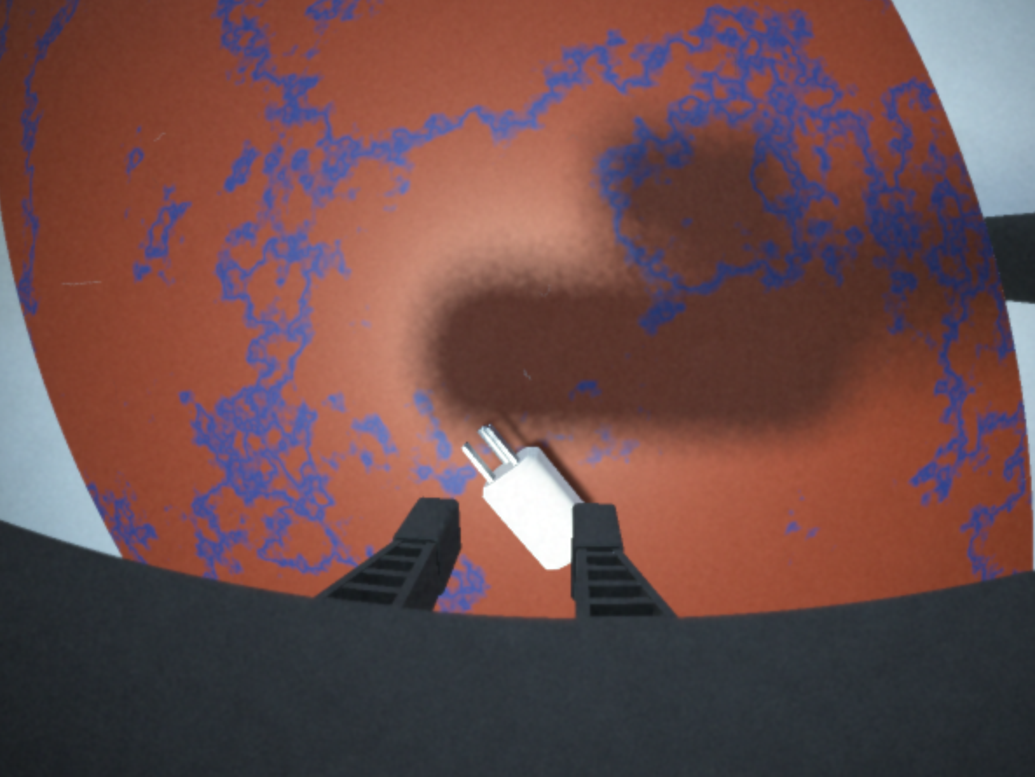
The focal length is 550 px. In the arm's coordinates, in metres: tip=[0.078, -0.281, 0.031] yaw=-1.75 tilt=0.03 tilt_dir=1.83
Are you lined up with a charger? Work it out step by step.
Charger: at (529, 498)
Where the gripper would land: (551, 396)
Error right in the image: about -0.006 m
Error up in the image: about -0.035 m
Image right, in the arm's axes = (cos(yaw), sin(yaw)) = (cos(-1.75), sin(-1.75)) = (-0.178, -0.984)
Image up, in the arm's axes = (-sin(yaw), cos(yaw)) = (0.984, -0.178)
Move = error right * image right + error up * image up = -0.006 * (-0.178, -0.984) + (-0.035) * (0.984, -0.178) = (-0.033, 0.012) m
New position = tip + move = (0.078, -0.281) + (-0.033, 0.012) = (0.045, -0.269) m
Distance to move = sqrt((-0.033)^2 + 0.012^2) = 0.035 m
Lined up (within 0.02 m)? 0.035 >= 0.02, so no
